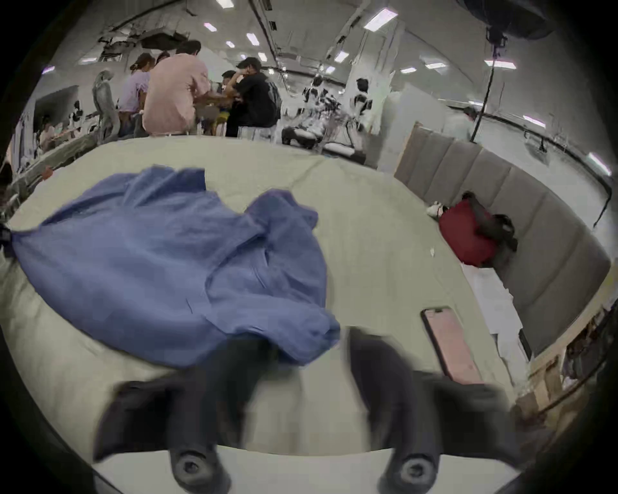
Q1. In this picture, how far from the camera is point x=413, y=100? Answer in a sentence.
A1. Point x=413, y=100 lies at roughly 1.94 m from the camera.

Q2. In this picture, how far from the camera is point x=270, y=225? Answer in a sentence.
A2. Point x=270, y=225 lies at roughly 0.25 m from the camera.

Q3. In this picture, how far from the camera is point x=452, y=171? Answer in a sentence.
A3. Point x=452, y=171 lies at roughly 0.56 m from the camera.

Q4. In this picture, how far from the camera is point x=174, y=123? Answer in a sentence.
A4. Point x=174, y=123 lies at roughly 0.89 m from the camera.

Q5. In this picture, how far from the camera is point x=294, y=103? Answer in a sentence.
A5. Point x=294, y=103 lies at roughly 3.12 m from the camera.

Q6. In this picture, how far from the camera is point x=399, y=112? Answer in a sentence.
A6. Point x=399, y=112 lies at roughly 2.13 m from the camera.

